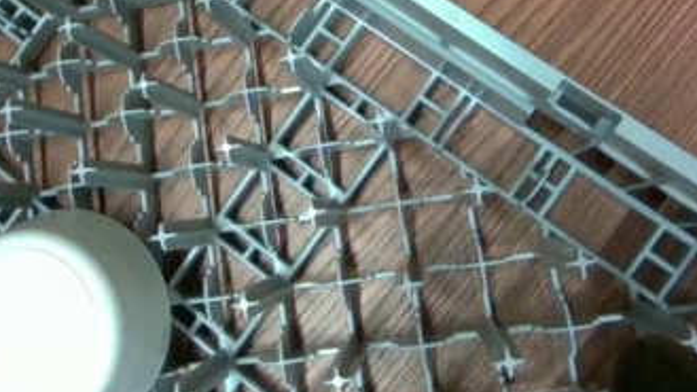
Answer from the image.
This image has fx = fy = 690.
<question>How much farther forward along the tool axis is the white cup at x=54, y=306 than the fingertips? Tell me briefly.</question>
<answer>Still 0.186 m.</answer>
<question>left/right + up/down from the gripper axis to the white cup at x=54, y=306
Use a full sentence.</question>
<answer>The gripper should go 0.114 m to the left and 0.146 m down.</answer>
